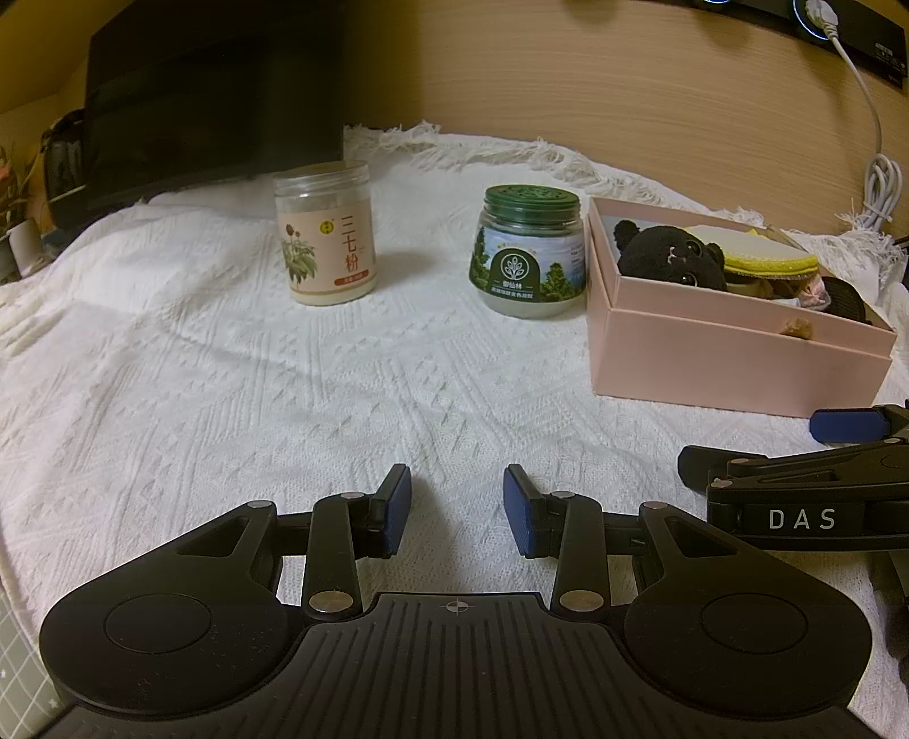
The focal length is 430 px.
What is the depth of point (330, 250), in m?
0.293
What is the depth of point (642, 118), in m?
0.367
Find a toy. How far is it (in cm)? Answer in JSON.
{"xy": [658, 252], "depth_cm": 20.7}
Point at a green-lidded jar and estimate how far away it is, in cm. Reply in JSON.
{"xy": [528, 270], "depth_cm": 27.5}
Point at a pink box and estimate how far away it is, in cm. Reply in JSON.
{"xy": [667, 342], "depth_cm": 19.6}
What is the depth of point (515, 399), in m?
0.229
